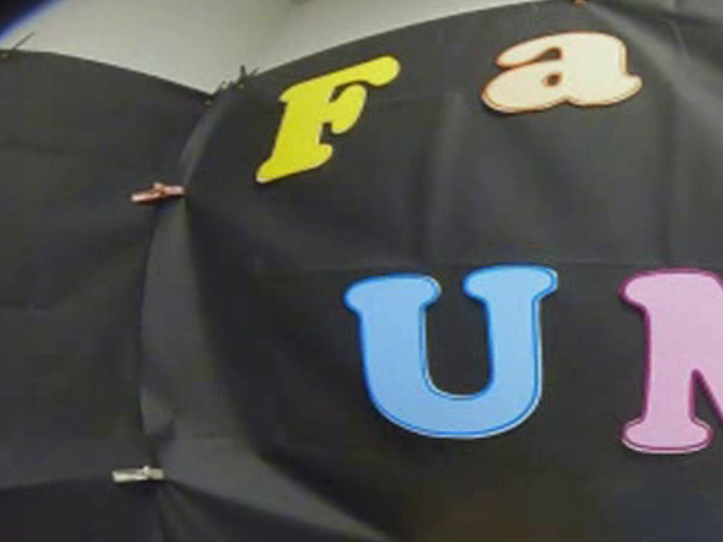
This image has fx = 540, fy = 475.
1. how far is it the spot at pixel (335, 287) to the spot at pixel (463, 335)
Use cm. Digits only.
24.5
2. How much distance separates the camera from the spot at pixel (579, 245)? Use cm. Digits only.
63.0
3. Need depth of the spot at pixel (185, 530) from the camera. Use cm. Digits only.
89.1
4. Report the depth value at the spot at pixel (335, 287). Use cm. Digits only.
86.3
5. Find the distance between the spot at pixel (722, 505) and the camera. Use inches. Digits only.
19.8
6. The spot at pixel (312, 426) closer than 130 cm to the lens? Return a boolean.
True
